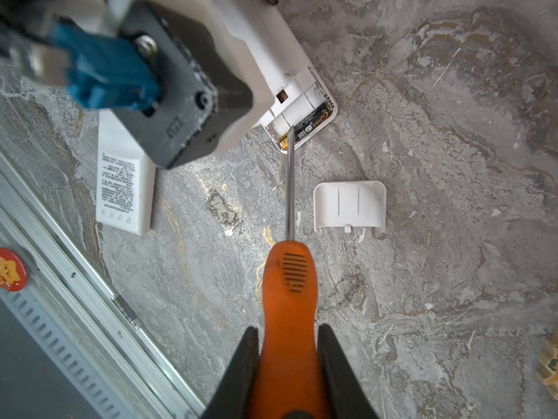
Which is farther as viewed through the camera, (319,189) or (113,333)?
(113,333)

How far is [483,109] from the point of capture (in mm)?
161

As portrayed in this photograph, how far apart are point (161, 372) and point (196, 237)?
0.528 feet

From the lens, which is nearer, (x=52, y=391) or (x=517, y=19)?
(x=517, y=19)

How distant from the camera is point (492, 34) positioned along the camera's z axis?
152 millimetres

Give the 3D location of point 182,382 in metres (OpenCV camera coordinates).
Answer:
(-0.106, 0.180, 0.264)

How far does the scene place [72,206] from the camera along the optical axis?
243 millimetres

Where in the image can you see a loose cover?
(349, 205)

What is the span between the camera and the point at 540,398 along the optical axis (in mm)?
195

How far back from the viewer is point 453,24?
0.155m

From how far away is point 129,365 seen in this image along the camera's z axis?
10.76 inches

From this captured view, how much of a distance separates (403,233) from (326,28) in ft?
0.520

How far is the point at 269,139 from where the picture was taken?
19.3 centimetres

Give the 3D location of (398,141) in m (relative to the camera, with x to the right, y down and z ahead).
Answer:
(0.092, -0.049, 0.176)

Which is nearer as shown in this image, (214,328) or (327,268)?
(327,268)

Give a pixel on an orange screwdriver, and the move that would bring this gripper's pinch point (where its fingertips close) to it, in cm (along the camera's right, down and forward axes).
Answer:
[288, 286], offset (0.2, -2.2, -0.7)

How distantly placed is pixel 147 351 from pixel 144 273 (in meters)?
0.088

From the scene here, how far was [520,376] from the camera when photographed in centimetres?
19.4

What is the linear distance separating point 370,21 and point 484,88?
9.1 centimetres
